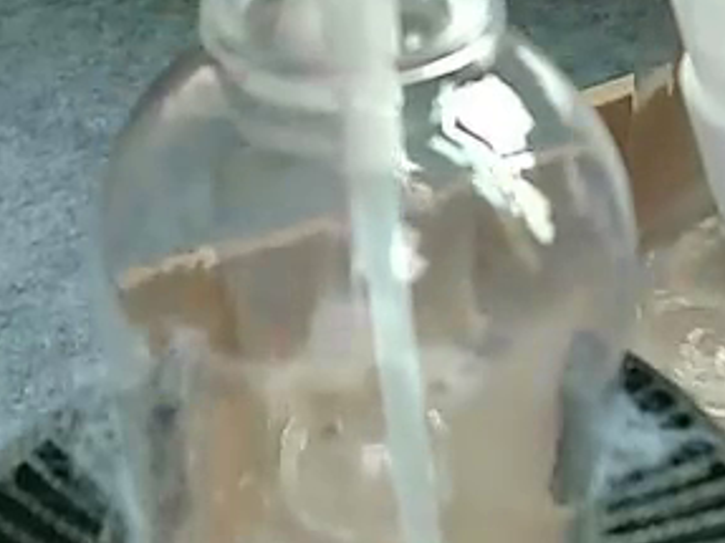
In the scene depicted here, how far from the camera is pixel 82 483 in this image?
0.363 ft

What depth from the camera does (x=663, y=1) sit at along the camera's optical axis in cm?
35.7

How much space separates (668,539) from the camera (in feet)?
0.33

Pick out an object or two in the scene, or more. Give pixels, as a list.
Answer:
- clear bottle (301, 284)

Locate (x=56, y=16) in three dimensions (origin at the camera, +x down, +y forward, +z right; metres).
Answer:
(-0.090, 0.390, -0.108)

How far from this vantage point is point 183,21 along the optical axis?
38.0 centimetres

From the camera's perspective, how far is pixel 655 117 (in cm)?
25.9

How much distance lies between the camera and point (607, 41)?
34.4cm

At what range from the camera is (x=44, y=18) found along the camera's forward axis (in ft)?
1.28

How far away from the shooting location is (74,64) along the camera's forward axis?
368 millimetres
